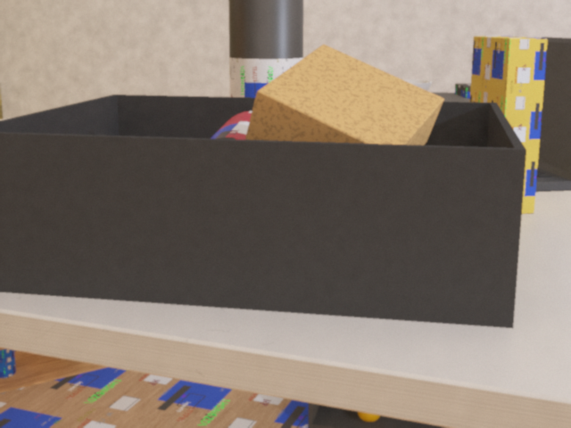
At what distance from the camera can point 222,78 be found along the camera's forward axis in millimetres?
4169

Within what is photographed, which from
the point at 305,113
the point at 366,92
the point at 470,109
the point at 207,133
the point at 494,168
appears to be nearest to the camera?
the point at 494,168

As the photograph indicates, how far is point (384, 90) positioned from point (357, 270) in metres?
0.153

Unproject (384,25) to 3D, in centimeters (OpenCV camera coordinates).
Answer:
(48.2, -92.3, 394.3)

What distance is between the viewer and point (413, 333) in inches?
20.79

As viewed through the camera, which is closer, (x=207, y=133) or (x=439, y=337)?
(x=439, y=337)

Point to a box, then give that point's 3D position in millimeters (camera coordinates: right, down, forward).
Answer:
(342, 104), at (41, -79, 584)

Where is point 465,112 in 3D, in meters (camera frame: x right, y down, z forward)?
(0.178, -0.100, 0.796)

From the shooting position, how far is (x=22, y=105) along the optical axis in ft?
14.553

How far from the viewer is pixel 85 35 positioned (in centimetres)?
426.8

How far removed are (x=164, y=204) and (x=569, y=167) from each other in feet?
1.988

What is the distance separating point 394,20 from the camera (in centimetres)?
392.7

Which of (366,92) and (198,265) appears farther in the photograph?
(366,92)

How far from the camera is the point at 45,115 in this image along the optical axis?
27.79 inches

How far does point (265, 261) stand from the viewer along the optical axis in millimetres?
559

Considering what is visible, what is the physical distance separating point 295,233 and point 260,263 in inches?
1.32

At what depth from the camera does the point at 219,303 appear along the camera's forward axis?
1.878 ft

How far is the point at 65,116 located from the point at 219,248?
265mm
